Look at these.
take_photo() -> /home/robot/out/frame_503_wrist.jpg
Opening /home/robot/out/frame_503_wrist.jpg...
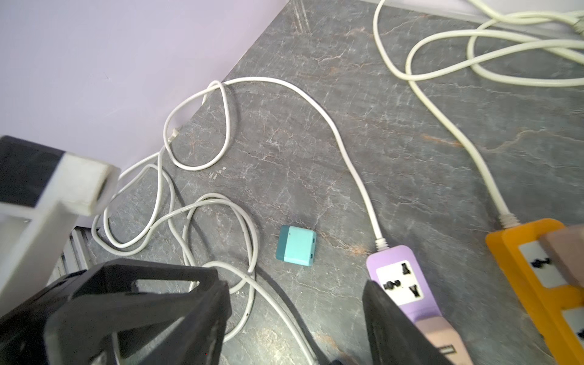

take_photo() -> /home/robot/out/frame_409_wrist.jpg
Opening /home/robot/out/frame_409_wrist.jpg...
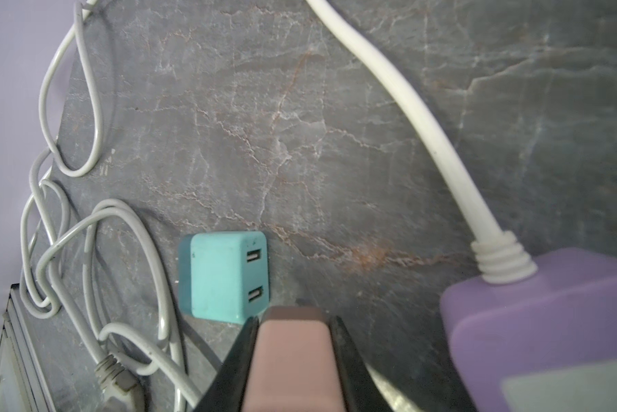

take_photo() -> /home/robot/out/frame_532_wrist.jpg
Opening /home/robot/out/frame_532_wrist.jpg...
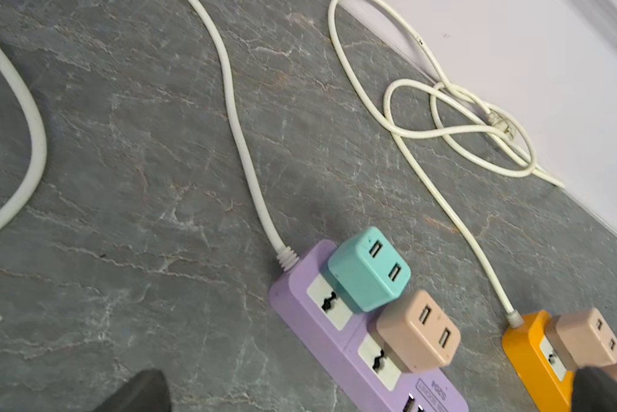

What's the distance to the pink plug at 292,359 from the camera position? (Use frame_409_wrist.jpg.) 0.068 m
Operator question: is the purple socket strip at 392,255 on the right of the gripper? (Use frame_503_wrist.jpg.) Yes
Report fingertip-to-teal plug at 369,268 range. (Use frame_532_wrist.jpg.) 0.153 m
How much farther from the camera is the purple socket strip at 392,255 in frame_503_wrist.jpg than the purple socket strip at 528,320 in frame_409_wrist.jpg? 0.162 m
